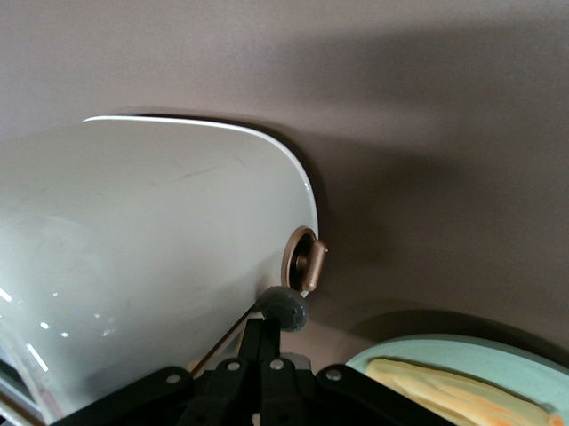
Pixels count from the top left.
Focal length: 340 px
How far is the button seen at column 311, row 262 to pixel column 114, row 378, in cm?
11.2cm

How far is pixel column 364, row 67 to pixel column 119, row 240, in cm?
14.4cm

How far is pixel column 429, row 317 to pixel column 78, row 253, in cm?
19.8cm

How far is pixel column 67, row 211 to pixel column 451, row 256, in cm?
18.8cm

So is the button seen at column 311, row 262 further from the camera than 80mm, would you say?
yes

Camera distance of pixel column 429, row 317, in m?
0.217m

